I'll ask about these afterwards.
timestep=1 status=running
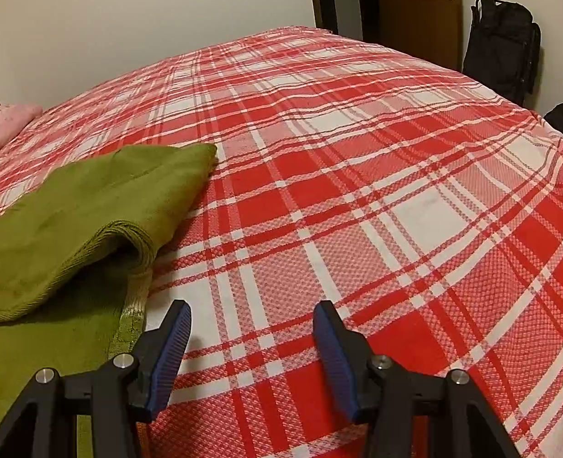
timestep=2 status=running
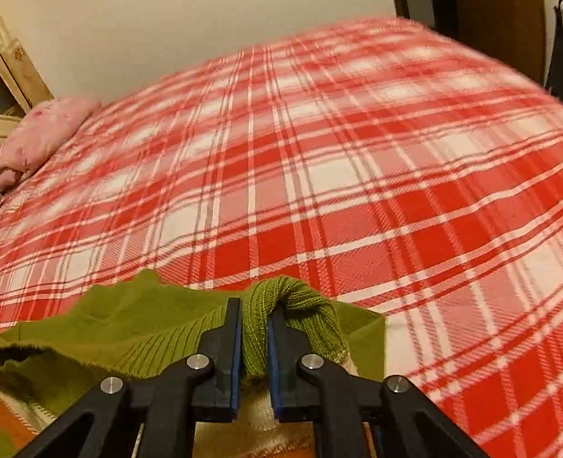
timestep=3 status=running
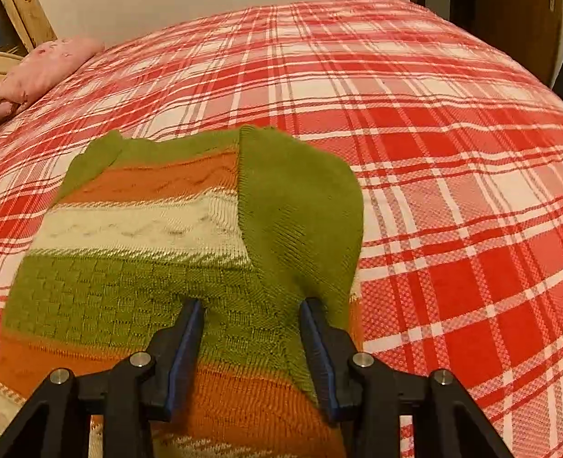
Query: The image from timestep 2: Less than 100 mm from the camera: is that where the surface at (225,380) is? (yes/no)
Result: yes
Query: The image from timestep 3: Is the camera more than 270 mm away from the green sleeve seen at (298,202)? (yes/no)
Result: no
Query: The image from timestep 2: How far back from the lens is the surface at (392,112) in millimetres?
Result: It's about 332 mm away.
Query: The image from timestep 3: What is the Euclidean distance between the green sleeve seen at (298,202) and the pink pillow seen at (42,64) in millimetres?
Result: Around 1242 mm.
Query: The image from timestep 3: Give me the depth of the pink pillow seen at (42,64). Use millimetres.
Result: Somewhere near 656 mm.
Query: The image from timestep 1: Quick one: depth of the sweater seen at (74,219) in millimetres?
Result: The sweater seen at (74,219) sits about 187 mm away.
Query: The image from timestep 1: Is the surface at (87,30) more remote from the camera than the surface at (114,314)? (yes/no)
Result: yes
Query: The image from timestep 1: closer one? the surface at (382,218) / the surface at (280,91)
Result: The surface at (382,218) is closest.
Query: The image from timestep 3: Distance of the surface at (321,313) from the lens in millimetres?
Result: About 105 mm.
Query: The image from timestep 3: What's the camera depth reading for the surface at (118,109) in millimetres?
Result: 347 mm, roughly.
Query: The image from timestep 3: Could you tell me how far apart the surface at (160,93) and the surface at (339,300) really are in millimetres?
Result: Roughly 379 mm.
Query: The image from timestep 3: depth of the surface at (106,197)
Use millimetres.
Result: It's about 155 mm away.
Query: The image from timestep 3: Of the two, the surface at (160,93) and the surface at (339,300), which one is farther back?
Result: That would be the surface at (160,93).
